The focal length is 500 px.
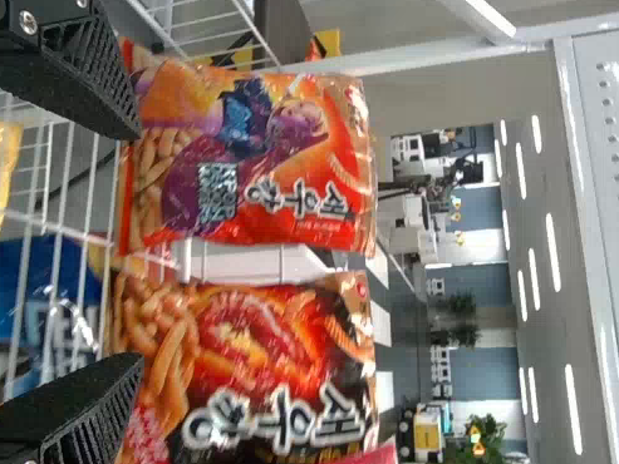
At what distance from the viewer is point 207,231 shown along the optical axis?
0.401m

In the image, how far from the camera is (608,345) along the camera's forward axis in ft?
1.132

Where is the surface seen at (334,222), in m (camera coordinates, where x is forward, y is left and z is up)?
(0.430, -0.022, 0.008)

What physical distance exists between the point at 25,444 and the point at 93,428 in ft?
0.072

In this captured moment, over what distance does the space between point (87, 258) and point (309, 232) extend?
178mm

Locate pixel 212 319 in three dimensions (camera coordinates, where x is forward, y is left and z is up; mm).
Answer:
(354, 68, -62)

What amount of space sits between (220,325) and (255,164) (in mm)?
138

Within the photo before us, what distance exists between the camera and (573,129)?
0.389m

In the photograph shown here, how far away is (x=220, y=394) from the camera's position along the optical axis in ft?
1.099

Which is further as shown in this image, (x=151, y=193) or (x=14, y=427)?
(x=151, y=193)

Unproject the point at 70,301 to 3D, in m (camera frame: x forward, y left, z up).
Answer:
(0.387, 0.184, -0.054)

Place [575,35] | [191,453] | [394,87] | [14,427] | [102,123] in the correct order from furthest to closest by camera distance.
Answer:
[394,87] → [575,35] → [191,453] → [102,123] → [14,427]

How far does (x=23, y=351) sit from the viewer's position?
0.378 m

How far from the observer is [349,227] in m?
0.434

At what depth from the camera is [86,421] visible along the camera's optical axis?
12.3 centimetres

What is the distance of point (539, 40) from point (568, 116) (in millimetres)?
73

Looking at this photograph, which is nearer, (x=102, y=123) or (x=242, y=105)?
(x=102, y=123)

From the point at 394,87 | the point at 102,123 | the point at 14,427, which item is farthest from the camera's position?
the point at 394,87

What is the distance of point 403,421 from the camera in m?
7.185

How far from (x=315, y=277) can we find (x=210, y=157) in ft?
0.423

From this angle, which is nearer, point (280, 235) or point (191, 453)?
point (191, 453)

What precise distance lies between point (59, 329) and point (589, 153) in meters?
0.434

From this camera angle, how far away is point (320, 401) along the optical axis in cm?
35.7
